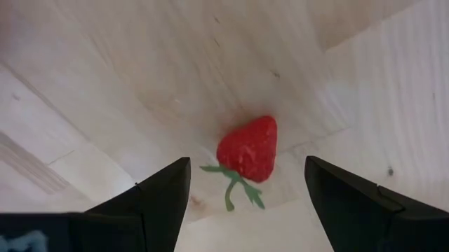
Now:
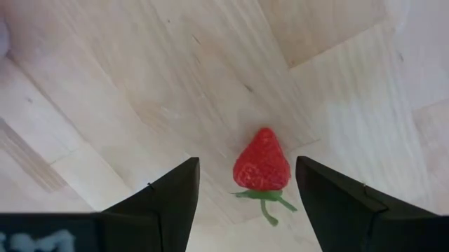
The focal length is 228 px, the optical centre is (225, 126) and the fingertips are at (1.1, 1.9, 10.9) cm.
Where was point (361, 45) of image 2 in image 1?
[409, 20]
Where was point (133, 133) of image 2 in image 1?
[140, 128]
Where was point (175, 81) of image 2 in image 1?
[190, 69]
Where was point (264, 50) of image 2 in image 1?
[297, 33]
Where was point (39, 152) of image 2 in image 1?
[34, 153]
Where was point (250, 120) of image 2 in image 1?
[274, 107]
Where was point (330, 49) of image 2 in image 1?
[373, 26]
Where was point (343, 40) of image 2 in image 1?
[389, 14]
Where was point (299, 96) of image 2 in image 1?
[332, 80]
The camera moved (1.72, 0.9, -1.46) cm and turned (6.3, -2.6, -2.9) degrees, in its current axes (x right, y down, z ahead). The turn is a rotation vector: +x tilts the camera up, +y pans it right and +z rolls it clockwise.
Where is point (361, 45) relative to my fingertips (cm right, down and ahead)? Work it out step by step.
Same point in image 1: (409, 20)
Lens distortion: small
With the camera's turn undone = (409, 20) rotated by (-6.3, 2.6, 2.9) degrees = (423, 55)
Shift in x = 423 - 361 = 62 px
Pixels from centre = 423 - 225 = 198 px
Depth = (focal length * move right - pixels from centre * move ahead) / shift = (228 * 1.72 - 198 * (-1.46)) / 62 = (392.16 - (-289.08)) / 62 = 681.24 / 62 = 11.0 cm
Right of the camera: about 6.7 cm
Down from the camera: about -4.0 cm
Offset = (right, down, depth) - fingertips = (6.7, -4.0, 11.0) - (1.1, 1.9, 10.9) = (5.6, -5.9, 0.1) cm
Between the fingers? no
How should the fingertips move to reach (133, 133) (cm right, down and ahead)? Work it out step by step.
Same point in image 1: (140, 128)
Lens distortion: small
With the camera's turn undone = (140, 128) rotated by (-6.3, 2.6, 2.9) degrees = (151, 149)
Shift in x = 151 - 133 = 18 px
Pixels from centre = 151 - 225 = -74 px
Depth = (focal length * move right - pixels from centre * move ahead) / shift = (228 * 1.72 - (-74) * (-1.46)) / 18 = (392.16 - 108.04) / 18 = 284.12 / 18 = 15.8 cm
Right of the camera = (x - centre x) * depth / focal length = (133 - 225) * 15.8 / 228 = -6.4 cm
Down from the camera = (y - centre y) * depth / focal length = (133 - 126) * 15.8 / 228 = 0.5 cm
Offset = (right, down, depth) - fingertips = (-6.4, 0.5, 15.8) - (1.1, 1.9, 10.9) = (-7.5, -1.4, 4.9) cm
Between the fingers? no
